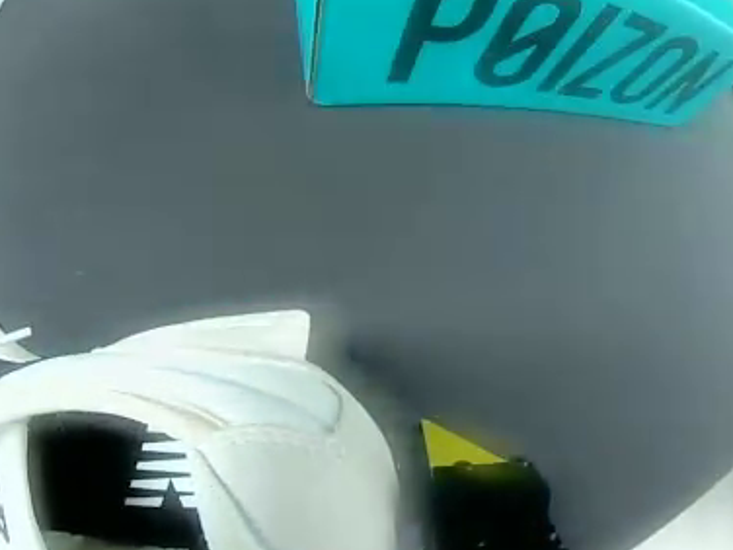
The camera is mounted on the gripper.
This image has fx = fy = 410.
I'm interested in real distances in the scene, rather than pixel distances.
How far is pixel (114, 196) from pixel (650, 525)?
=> approx 48.4 centimeters
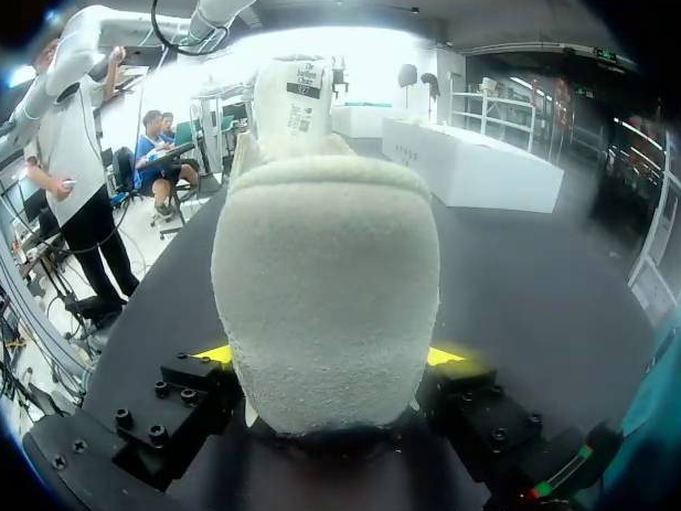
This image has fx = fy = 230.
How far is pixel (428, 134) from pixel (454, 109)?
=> approx 481.6 centimeters
